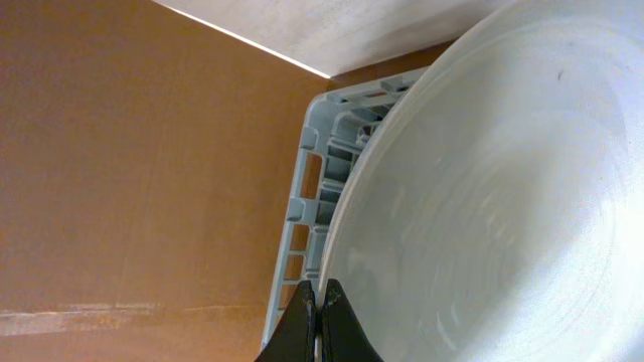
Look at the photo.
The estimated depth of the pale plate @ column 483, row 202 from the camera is 13.8 centimeters.
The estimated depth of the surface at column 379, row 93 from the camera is 34.5 centimeters.
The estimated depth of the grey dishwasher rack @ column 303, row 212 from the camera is 43.0 centimeters.
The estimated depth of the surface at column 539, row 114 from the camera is 13.2 centimeters.
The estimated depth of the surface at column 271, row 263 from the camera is 55.0 centimeters.
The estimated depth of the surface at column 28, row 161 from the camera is 37.2 centimeters.
